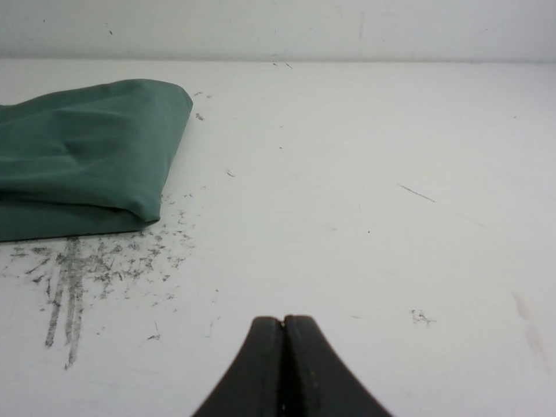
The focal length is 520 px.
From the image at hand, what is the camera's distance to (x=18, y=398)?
278 mm

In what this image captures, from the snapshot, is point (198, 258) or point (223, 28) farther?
point (223, 28)

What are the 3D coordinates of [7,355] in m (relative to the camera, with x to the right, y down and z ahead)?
(-0.157, 0.085, 0.301)

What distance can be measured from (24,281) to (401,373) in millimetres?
251

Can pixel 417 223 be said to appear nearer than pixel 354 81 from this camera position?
Yes

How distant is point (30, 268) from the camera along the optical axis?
364mm

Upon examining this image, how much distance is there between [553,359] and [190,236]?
0.25 metres

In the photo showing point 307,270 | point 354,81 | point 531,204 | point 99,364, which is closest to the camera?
point 99,364

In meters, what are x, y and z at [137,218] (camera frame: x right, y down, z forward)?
(-0.108, 0.007, 0.401)

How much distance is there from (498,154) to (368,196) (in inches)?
6.44

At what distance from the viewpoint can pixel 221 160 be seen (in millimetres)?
502

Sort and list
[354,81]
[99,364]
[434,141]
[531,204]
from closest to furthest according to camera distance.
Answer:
1. [99,364]
2. [531,204]
3. [434,141]
4. [354,81]

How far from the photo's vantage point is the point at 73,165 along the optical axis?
0.41 metres

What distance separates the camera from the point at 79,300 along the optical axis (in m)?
0.34

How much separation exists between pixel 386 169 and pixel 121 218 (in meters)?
0.24

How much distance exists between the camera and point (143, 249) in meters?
0.38

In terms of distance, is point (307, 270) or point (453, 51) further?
point (453, 51)

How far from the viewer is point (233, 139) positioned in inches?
21.33

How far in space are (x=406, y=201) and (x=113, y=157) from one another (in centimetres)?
24.3

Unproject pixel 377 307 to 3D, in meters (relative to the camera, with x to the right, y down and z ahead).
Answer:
(0.065, 0.064, 0.343)

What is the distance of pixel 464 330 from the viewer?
32.8cm

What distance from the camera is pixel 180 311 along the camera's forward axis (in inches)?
13.13

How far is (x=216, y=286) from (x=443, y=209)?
0.672 ft
